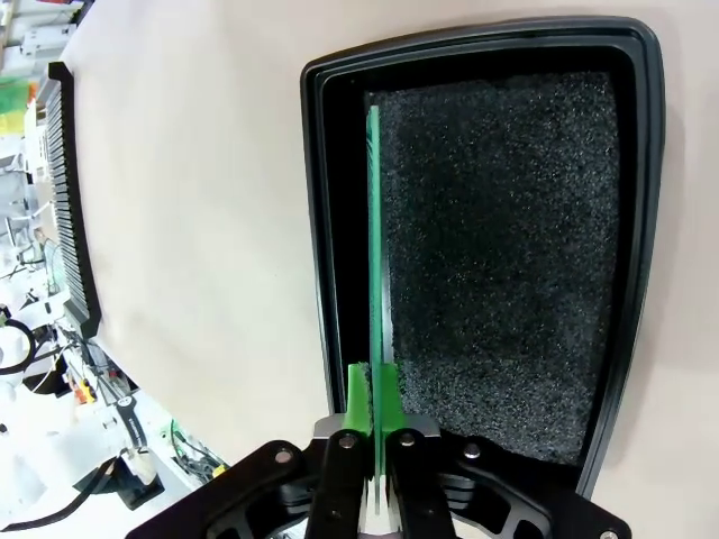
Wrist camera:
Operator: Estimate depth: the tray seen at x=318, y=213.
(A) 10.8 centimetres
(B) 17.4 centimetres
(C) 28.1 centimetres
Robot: B
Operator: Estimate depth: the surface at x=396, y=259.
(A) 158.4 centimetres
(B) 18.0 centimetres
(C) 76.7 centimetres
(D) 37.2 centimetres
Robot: B
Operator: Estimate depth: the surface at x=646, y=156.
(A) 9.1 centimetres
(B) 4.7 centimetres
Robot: A
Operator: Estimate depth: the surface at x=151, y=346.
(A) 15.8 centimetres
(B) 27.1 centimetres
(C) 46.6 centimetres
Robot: C
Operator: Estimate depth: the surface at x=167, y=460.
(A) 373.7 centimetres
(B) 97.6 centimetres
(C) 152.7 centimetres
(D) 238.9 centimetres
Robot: B
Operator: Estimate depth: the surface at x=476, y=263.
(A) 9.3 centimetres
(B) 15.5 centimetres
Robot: B
